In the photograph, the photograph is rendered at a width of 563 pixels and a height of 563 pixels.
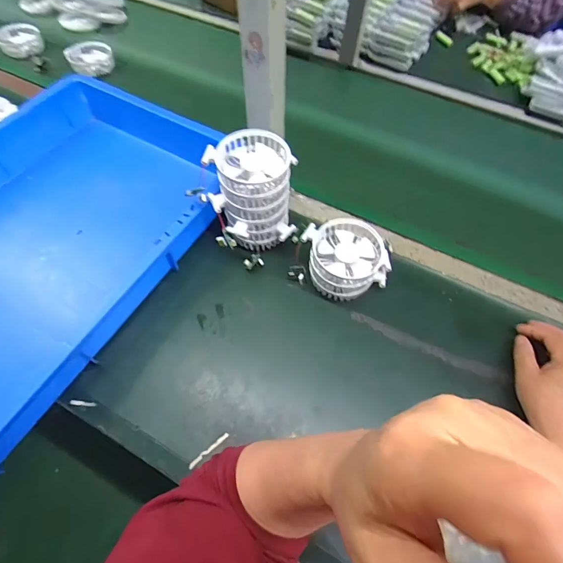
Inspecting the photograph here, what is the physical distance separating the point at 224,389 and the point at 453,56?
0.85m

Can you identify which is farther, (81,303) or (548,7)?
(548,7)

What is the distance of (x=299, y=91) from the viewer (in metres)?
0.85

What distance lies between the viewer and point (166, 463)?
395 millimetres

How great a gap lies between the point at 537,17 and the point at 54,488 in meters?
1.67

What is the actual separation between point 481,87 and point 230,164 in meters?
0.60

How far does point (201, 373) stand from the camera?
0.45 m

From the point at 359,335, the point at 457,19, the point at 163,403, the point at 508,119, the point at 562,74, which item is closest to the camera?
the point at 163,403

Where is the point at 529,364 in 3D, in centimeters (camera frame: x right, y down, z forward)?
(28.9, 9.7, 41.2)

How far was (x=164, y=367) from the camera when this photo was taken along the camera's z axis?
0.45m

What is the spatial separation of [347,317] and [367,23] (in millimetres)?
674

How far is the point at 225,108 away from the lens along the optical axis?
694 mm

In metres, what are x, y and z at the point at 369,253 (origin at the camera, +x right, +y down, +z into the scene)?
(0.115, -0.037, 0.459)

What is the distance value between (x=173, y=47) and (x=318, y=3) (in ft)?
1.07

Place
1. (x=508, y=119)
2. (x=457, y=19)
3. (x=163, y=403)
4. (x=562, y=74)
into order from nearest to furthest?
(x=163, y=403)
(x=508, y=119)
(x=562, y=74)
(x=457, y=19)

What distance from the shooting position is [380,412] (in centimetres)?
43.7

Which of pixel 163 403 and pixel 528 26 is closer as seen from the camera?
pixel 163 403

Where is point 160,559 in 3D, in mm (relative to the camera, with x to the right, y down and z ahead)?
(-75, 173, 220)

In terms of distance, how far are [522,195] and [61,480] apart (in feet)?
4.34

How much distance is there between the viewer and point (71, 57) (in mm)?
719

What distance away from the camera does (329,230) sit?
1.534 feet

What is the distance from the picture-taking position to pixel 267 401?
431 millimetres
